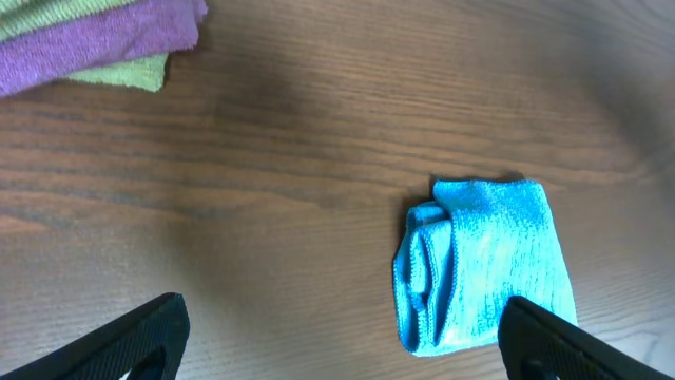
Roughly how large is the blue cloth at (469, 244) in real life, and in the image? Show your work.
Actual size ~ 12.9 cm
Opposite edges: (456, 182), (492, 342)
Size in the image = sqrt((492 - 456)**2 + (342 - 182)**2) = 164 px
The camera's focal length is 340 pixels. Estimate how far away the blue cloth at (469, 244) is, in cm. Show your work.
Distance from the camera = focal length * actual size / size in the image = 340 * 12.9 / 164 = 26.7 cm
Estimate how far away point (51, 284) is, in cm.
18.4
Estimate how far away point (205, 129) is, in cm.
23.0
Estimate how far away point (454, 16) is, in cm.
34.4
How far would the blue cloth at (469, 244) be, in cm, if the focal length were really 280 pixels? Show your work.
Distance from the camera = focal length * actual size / size in the image = 280 * 12.9 / 164 = 22.0 cm
